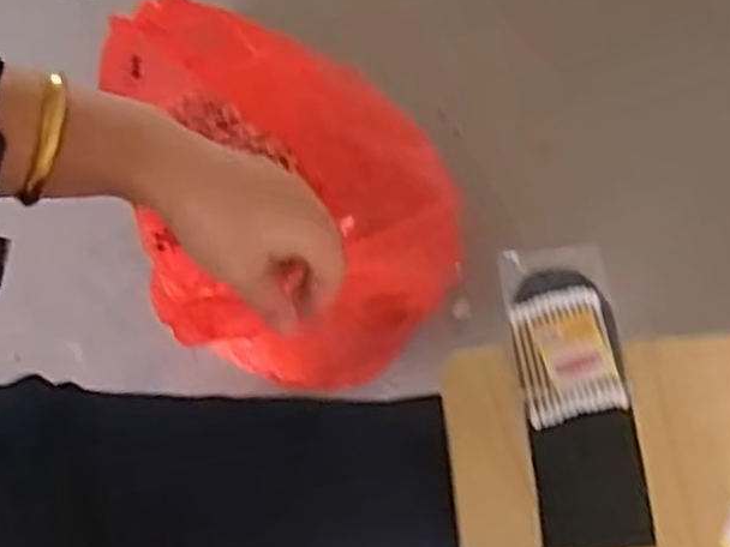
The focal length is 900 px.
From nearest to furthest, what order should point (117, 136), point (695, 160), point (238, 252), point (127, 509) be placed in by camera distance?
point (117, 136) < point (238, 252) < point (127, 509) < point (695, 160)

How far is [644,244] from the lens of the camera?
169.4 centimetres

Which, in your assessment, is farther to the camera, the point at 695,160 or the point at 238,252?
the point at 695,160

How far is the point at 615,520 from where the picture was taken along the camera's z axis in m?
0.506

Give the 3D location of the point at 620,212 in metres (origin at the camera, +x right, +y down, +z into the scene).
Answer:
(0.470, -0.113, 1.683)

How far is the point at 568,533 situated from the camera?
0.504 meters

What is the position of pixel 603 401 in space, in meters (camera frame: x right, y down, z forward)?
(0.139, 0.075, 0.534)

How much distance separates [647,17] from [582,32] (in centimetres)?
10.4

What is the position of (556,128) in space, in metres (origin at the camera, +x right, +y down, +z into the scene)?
(0.338, -0.256, 1.603)

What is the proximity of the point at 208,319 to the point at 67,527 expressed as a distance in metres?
0.257

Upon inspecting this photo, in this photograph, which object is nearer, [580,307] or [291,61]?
[580,307]

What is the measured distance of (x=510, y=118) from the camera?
1.594m

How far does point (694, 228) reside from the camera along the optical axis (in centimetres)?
167.1

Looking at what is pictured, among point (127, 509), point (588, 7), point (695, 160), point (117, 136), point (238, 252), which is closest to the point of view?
point (117, 136)

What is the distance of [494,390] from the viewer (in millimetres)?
535

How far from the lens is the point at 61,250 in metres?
1.032

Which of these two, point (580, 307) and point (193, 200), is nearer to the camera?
point (193, 200)

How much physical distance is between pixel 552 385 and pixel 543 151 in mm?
1148

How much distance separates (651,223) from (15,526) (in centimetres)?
140.6

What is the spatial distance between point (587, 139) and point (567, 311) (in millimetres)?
1126

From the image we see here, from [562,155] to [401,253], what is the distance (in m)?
0.855

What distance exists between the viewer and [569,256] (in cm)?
56.5

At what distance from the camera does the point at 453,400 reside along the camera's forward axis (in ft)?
1.769
